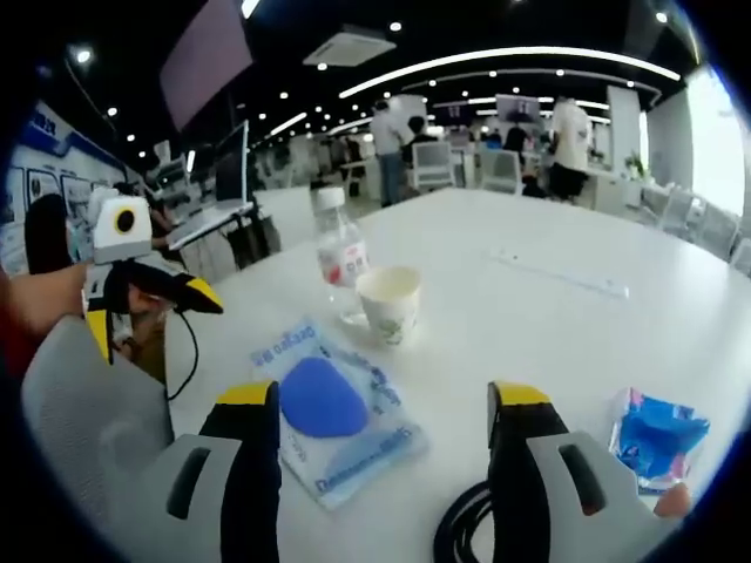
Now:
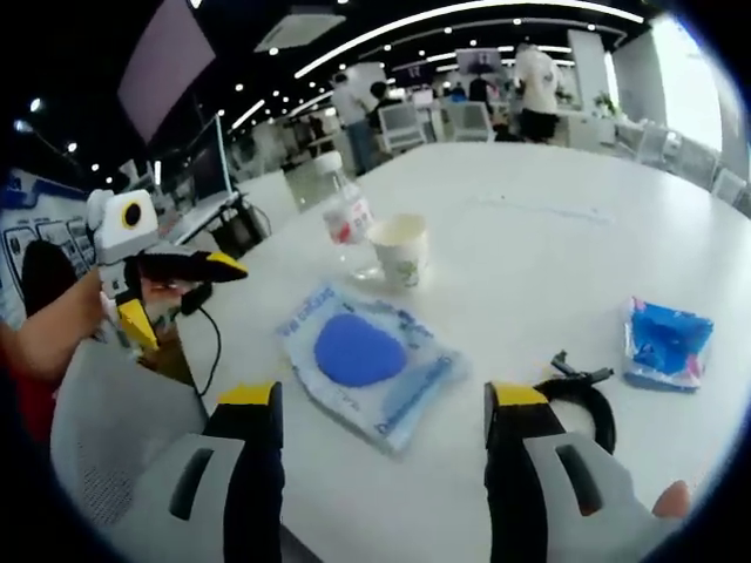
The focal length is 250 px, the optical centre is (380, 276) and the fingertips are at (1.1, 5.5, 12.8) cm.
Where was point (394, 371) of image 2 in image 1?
[353, 430]
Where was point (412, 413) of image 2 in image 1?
[355, 479]
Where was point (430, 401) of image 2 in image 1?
[379, 471]
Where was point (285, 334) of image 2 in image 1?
[258, 363]
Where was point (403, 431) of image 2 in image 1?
[340, 494]
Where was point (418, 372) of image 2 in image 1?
[374, 438]
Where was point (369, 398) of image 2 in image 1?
[317, 451]
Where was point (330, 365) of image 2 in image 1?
[291, 407]
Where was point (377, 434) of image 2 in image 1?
[315, 490]
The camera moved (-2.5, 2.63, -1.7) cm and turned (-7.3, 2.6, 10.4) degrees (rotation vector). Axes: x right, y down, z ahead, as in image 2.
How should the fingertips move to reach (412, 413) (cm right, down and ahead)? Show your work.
Same point in image 1: (355, 479)
Lens distortion: significant, but it mostly cancels in the depth
With the camera's turn undone = (355, 479) rotated by (7.3, -2.6, -10.4) degrees = (377, 433)
Parallax in x = 377 - 412 = -35 px
Pixels from centre = 377 - 380 = -3 px
Depth = (focal length * move right - pixels from centre * move ahead) / parallax = (250 * (-2.5) - (-3) * (-1.7)) / (-35) = (-625 - 5.1) / (-35) = -630.1 / (-35) = 18.0 cm
Right of the camera ~ 2.6 cm
Down from the camera ~ 11.1 cm
From the fingertips = (right, down, depth) - fingertips = (2.6, 11.1, 18.0) - (1.1, 5.5, 12.8) = (1.5, 5.6, 5.2) cm
Between the fingers? no
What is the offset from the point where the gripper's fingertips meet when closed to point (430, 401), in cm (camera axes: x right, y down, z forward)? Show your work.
Same point in image 1: (379, 471)
Lens distortion: significant, but it mostly cancels in the depth
With the camera's turn undone = (379, 471) rotated by (7.3, -2.6, -10.4) degrees = (398, 422)
Parallax in x = 398 - 430 = -32 px
Pixels from centre = 398 - 380 = 18 px
Depth = (focal length * move right - pixels from centre * move ahead) / parallax = (250 * (-2.5) - 18 * (-1.7)) / (-32) = (-625 - (-30.6)) / (-32) = -594.4 / (-32) = 18.6 cm
Right of the camera ~ 4.2 cm
Down from the camera ~ 10.4 cm
From the fingertips = (right, down, depth) - fingertips = (4.2, 10.4, 18.6) - (1.1, 5.5, 12.8) = (3.1, 4.9, 5.8) cm
Between the fingers? no
